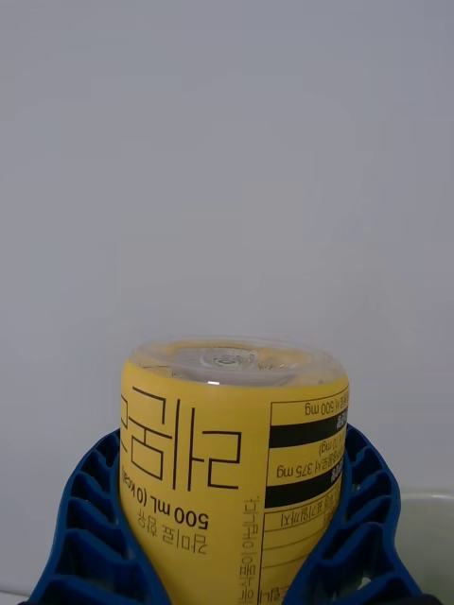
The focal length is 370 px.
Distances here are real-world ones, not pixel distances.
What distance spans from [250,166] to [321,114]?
0.237 feet

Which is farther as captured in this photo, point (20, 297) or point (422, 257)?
point (20, 297)

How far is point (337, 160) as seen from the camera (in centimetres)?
31.1

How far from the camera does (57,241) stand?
353mm

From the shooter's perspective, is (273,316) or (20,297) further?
(20,297)

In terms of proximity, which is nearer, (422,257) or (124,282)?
(422,257)

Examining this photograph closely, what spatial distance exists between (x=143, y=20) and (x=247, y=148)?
0.483 ft

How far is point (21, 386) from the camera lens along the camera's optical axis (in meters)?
0.37

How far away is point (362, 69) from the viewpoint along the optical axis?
0.990ft

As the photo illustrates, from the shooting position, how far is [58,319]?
1.184 feet

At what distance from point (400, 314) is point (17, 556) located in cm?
46.5

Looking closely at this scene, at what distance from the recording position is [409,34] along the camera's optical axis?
297 millimetres

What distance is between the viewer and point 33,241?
0.36 m

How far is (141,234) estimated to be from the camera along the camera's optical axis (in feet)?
1.12

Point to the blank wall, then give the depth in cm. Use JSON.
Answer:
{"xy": [227, 169], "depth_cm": 32.4}

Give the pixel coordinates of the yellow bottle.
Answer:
(233, 473)

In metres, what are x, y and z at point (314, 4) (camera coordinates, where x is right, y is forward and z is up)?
(0.073, 0.303, 0.247)

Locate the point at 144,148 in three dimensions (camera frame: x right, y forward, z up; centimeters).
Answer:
(-7.3, 33.3, 14.0)

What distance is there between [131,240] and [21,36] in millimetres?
215
